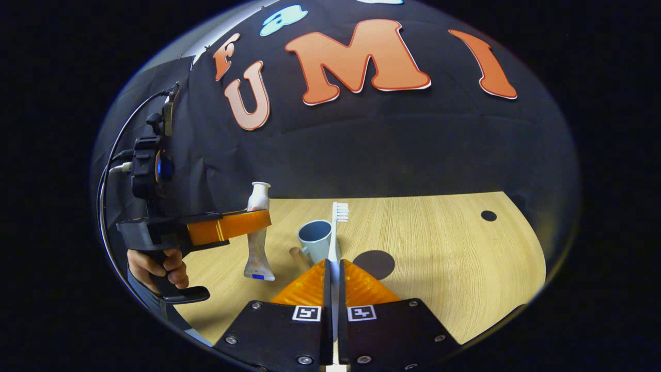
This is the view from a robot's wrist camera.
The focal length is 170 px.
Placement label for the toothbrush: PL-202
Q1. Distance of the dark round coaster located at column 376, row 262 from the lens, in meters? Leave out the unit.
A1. 0.289

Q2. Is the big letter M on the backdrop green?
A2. No, the M is orange.

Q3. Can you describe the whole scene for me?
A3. A gripper with orange fingers holds a white toothbrush over a light wooden table, near a mug and a dark round disc. On the left, a hand holds a second gripper that has a white tube at its orange fingers. Behind the table is a black backdrop decorated with colourful letters.

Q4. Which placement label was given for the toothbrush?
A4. The toothbrush's placement label is PL-202.

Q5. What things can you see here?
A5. There is a wooden tabletop with a mug, a toothbrush, a tube, a dark round disc, two grippers with orange fingers, a hand, and colourful letters on a black backdrop.

